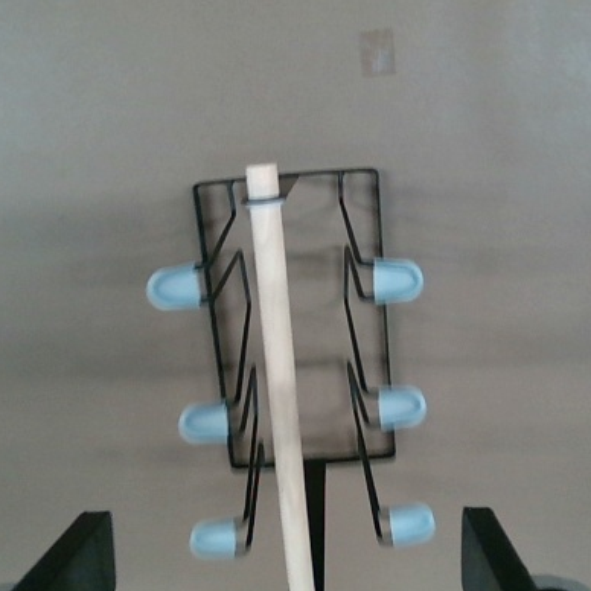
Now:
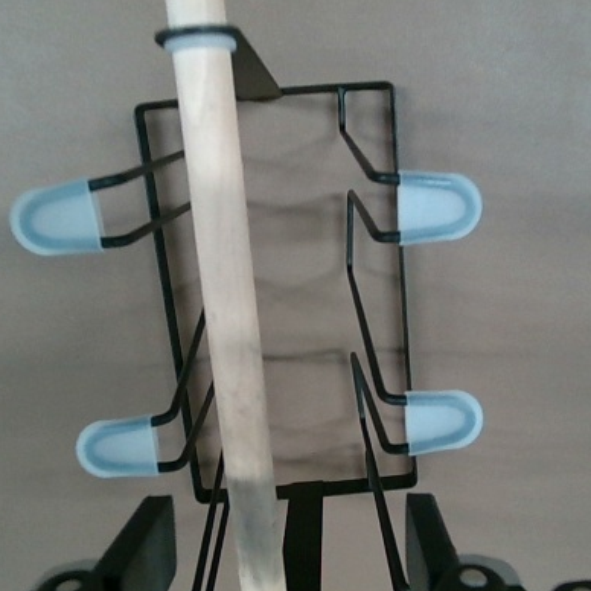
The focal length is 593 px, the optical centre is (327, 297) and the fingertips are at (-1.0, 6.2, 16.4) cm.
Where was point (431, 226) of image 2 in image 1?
[394, 292]
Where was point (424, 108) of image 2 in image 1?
[400, 185]
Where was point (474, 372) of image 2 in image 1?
[435, 372]
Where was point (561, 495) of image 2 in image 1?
[497, 463]
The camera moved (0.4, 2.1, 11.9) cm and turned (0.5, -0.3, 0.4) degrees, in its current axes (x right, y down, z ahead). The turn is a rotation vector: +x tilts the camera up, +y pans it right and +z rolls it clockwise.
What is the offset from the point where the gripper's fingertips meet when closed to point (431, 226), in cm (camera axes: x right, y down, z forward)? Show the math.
In image 1: (394, 292)
Lens distortion: small
Corrected for the turn = (394, 292) rotated by (-0.5, 0.3, -0.4) degrees = (397, 297)
Disparity in y = 297 - 226 = 71 px
Pixels from centre = 297 - 297 = 0 px
Depth = (focal length · move down - pixels from centre · move ahead) / disparity = (593 · 2.1 - 0 · 11.9) / 71 = (1245.3 - 0) / 71 = 1245.3 / 71 = 17.5 cm
Right of the camera = (x - centre x) · depth / focal length = (431 - 327) · 17.5 / 593 = 3.1 cm
Down from the camera = (y - centre y) · depth / focal length = (226 - 297) · 17.5 / 593 = -2.1 cm
From the fingertips = (right, down, depth) - fingertips = (3.1, -2.1, 17.5) - (-1.0, 6.2, 16.4) = (4.1, -8.3, 1.1) cm
Would closing now pinch that exact spot? no
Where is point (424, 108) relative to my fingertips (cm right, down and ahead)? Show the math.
In image 1: (400, 185)
Lens distortion: small
Corrected for the turn = (400, 185) rotated by (-0.5, 0.3, -0.4) degrees = (402, 190)
Disparity in y = 190 - 108 = 82 px
Pixels from centre = 190 - 297 = -107 px
Depth = (focal length · move down - pixels from centre · move ahead) / disparity = (593 · 2.1 - (-107) · 11.9) / 82 = (1245.3 - (-1273.3)) / 82 = 2518.6 / 82 = 30.7 cm
Right of the camera = (x - centre x) · depth / focal length = (424 - 327) · 30.7 / 593 = 5.0 cm
Down from the camera = (y - centre y) · depth / focal length = (108 - 297) · 30.7 / 593 = -9.8 cm
From the fingertips = (right, down, depth) - fingertips = (5.0, -9.8, 30.7) - (-1.0, 6.2, 16.4) = (6.0, -16.0, 14.3) cm
Would closing now pinch that exact spot? no
